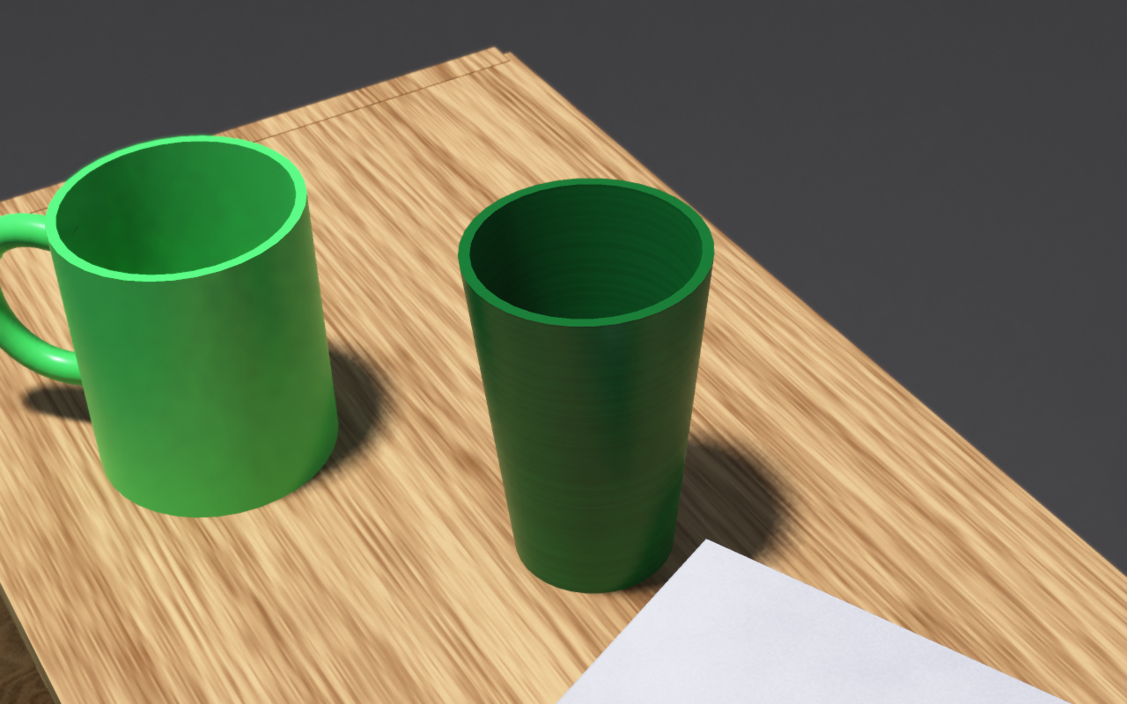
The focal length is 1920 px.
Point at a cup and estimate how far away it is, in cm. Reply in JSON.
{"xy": [589, 378], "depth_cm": 47.3}
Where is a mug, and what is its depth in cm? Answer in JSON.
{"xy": [191, 347], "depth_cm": 52.1}
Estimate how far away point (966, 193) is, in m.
2.98
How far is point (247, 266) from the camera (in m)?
0.51
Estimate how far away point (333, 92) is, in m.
3.28
